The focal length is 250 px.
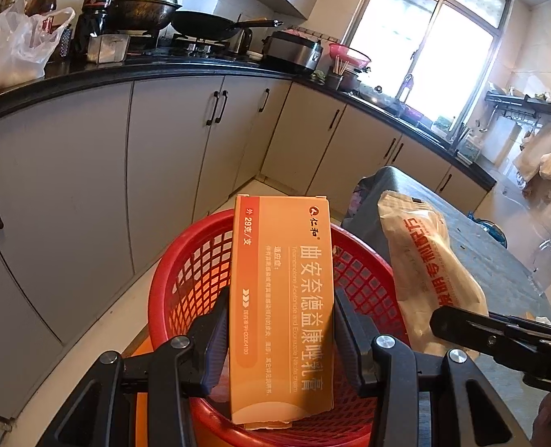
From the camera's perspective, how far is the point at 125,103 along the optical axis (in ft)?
1.415

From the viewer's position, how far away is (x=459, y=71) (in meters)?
1.308

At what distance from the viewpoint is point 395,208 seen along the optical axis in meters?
0.147

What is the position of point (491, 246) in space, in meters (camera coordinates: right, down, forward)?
(0.545, 0.055, 0.455)

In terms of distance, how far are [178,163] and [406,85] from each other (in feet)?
4.962

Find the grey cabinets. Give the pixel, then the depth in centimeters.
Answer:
(81, 202), 43.8 centimeters

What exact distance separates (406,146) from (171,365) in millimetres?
1536

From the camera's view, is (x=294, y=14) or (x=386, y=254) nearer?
(x=386, y=254)

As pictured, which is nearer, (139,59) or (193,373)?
(193,373)

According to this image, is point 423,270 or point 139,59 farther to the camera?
point 139,59

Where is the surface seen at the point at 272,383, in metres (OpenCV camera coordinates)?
(-0.002, 0.065, 0.087)

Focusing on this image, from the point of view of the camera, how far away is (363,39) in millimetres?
1504

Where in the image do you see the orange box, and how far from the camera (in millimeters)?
(283, 308), 99 millimeters

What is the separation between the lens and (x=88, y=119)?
35.7cm

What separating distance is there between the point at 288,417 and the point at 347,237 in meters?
0.179

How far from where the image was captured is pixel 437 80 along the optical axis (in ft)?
4.682

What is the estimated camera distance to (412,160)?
51.00 inches

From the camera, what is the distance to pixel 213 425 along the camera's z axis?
0.082 metres

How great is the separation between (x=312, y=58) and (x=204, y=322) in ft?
5.248

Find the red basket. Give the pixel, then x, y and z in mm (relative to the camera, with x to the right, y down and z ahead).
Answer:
(187,283), at (-68, 46, 180)
